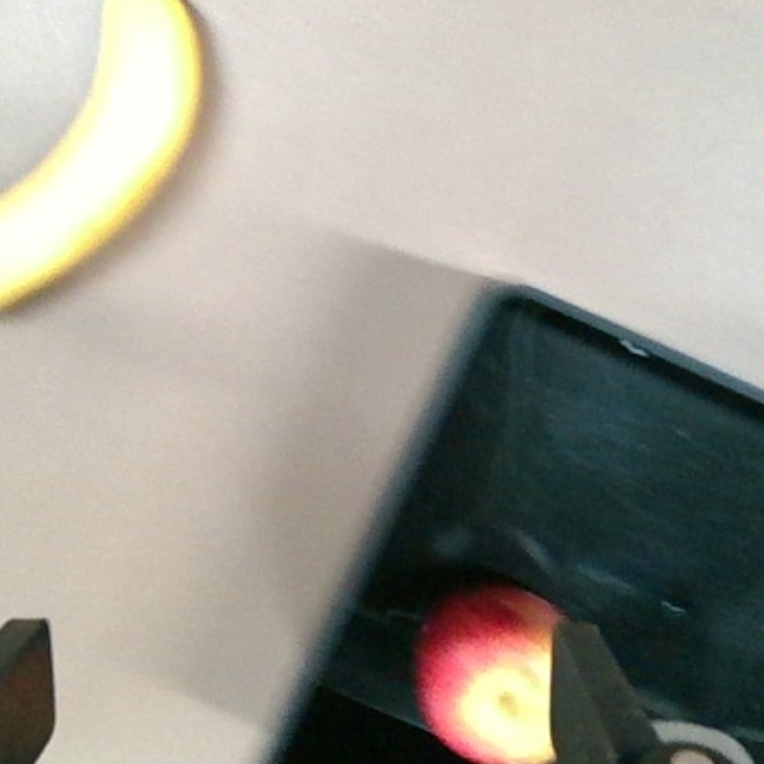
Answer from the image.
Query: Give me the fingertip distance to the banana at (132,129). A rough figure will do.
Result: 10 in.
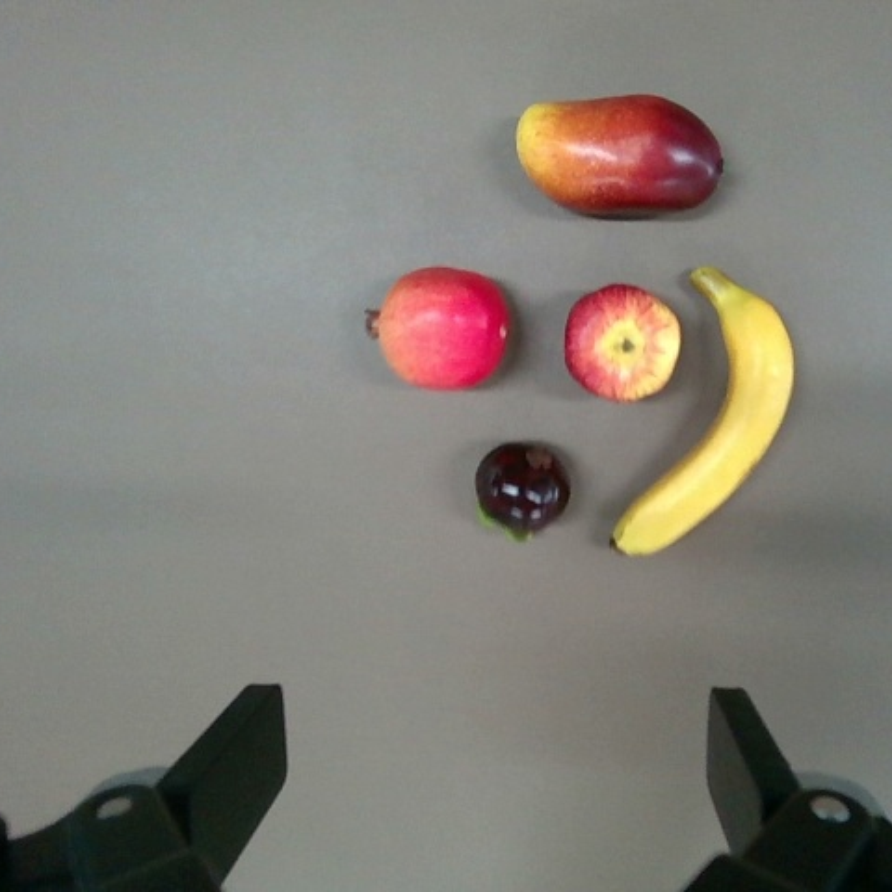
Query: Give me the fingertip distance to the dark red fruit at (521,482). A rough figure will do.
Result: 11 in.
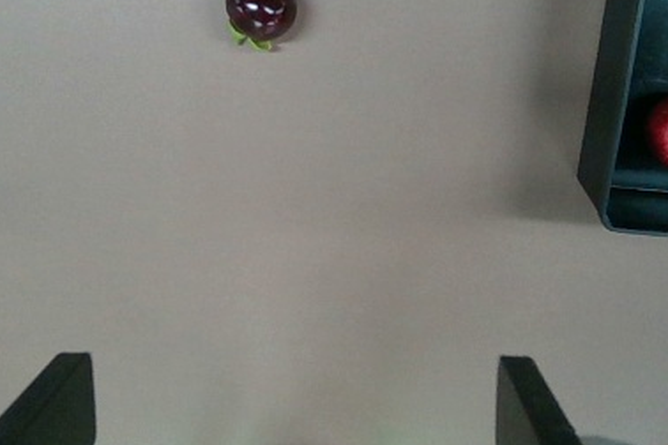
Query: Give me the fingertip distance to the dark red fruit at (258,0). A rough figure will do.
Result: 18 in.
